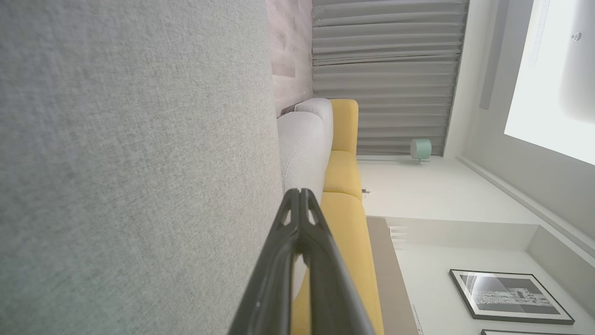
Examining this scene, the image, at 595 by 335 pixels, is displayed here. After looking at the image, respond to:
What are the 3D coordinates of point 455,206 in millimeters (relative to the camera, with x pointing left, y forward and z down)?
(-1514, 2159, 274)

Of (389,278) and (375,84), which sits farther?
(375,84)

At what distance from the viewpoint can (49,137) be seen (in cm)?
8.3

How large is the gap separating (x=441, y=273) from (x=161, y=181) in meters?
2.150

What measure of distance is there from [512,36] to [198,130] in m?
3.801

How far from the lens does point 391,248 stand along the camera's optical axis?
5.409 ft

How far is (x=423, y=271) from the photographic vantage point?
1784 mm

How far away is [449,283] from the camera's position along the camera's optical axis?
1659mm

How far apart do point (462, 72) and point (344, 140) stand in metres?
1.993

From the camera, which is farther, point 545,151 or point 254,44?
point 545,151

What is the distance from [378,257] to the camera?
5.113 feet

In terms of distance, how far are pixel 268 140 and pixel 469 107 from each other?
3974 millimetres

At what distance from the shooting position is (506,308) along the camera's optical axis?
1402 millimetres

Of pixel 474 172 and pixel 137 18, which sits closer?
pixel 137 18

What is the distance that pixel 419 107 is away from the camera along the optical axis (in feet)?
11.084

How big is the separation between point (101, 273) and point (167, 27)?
14.1 cm

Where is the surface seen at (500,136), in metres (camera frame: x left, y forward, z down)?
(-2.477, 2.698, -0.507)

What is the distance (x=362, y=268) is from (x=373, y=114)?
2.944 metres

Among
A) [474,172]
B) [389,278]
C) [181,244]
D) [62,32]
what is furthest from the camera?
[474,172]

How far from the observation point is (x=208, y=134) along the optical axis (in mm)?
176

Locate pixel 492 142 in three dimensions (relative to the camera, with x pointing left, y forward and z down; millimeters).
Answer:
(-2481, 2816, -450)

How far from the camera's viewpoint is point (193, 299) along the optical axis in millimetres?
165

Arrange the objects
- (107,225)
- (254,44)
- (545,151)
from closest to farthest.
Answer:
(107,225) → (254,44) → (545,151)
